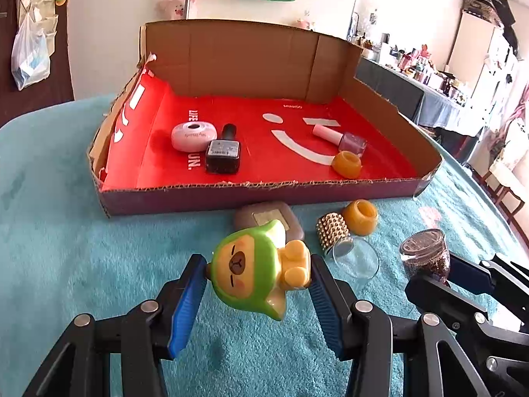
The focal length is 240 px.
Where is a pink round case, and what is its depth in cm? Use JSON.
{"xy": [194, 136], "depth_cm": 24.2}
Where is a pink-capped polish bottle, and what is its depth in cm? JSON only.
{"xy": [342, 138], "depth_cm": 30.3}
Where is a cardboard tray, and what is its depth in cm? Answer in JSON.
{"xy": [257, 194], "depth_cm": 19.0}
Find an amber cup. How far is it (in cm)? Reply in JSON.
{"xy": [347, 163], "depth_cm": 26.1}
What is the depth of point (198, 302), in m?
0.099
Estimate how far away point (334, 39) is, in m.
0.334
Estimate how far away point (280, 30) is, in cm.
31.4
